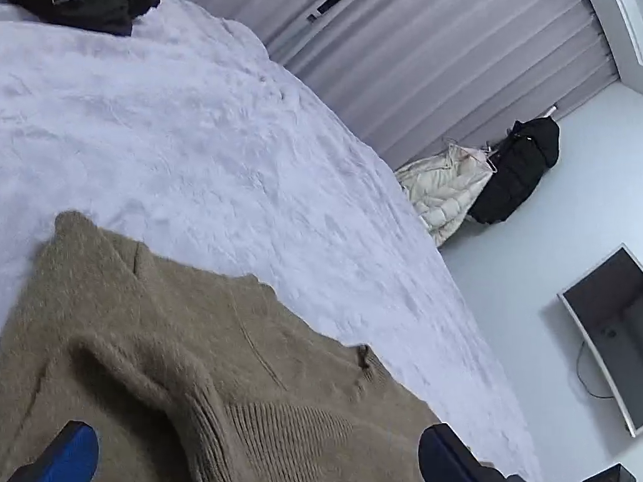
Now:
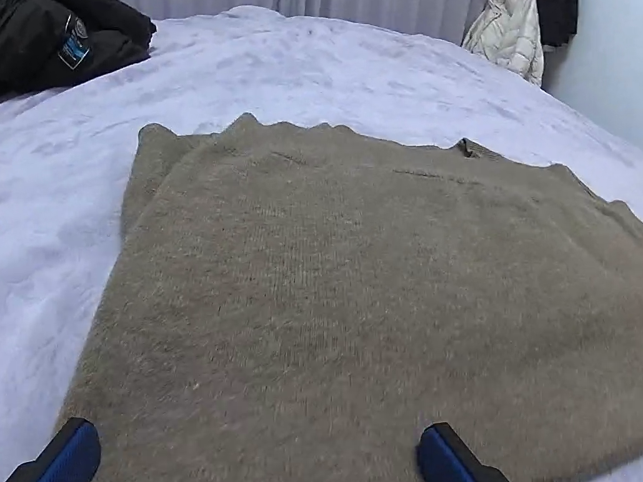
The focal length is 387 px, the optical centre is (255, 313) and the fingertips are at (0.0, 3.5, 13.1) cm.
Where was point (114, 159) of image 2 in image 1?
[17, 209]
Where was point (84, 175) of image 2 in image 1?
out of view
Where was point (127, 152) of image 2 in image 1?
[35, 209]
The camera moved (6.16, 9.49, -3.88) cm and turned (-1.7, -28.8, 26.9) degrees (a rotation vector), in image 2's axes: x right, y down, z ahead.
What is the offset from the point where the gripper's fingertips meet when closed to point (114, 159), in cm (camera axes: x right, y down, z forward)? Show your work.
Same point in image 1: (17, 209)
Lens distortion: too large to triangulate
Estimated depth ≈ 26.0 cm
Right of the camera ≈ -10.7 cm
Down from the camera ≈ -11.6 cm
Offset = (right, down, depth) − fingertips = (-10.7, -11.6, 26.0) − (0.0, 3.5, 13.1) = (-10.7, -15.1, 12.9) cm
Would the fingertips close on that exact spot? no
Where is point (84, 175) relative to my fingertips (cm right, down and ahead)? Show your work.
Same point in image 1: out of view, so can't triangulate
Estimated depth ≈ 24.1 cm
Right of the camera ≈ -12.1 cm
Down from the camera ≈ -9.7 cm
Offset = (right, down, depth) − fingertips = (-12.1, -9.7, 24.1) − (0.0, 3.5, 13.1) = (-12.1, -13.2, 11.0) cm
Would the fingertips close on that exact spot? no
